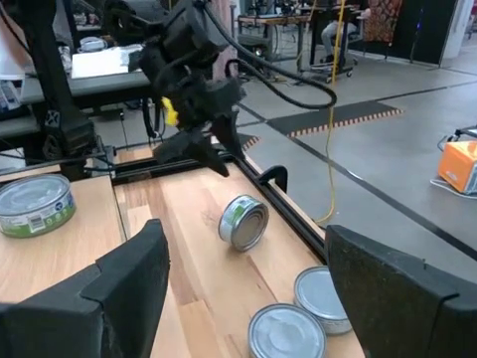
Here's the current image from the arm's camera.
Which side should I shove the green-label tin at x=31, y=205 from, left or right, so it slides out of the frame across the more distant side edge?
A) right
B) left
B
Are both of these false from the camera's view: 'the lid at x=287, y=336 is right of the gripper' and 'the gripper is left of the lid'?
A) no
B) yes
A
